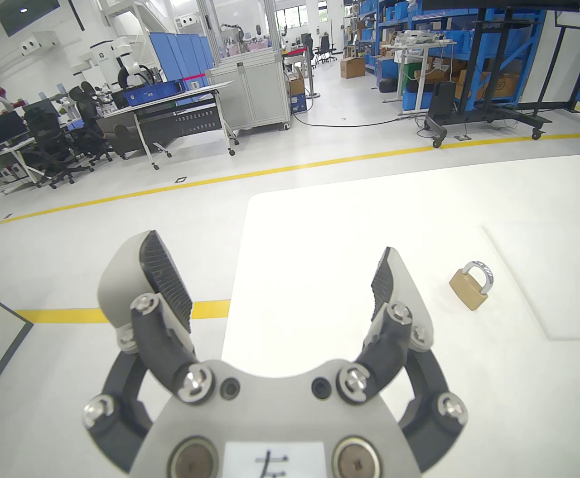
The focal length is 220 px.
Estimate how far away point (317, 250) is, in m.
0.38
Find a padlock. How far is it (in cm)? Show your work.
Location: (471, 287)
Edge pixels: (460, 269), (487, 296)
Apparent size = sqrt((487 - 460)^2 + (296 - 269)^2) = 38 px
Physical size ≈ 4.3 cm
Depth = focal length * physical size / apparent size = 220 * 4.3 / 38 = 24.9 cm
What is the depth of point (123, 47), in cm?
262.0
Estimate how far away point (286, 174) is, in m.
2.09
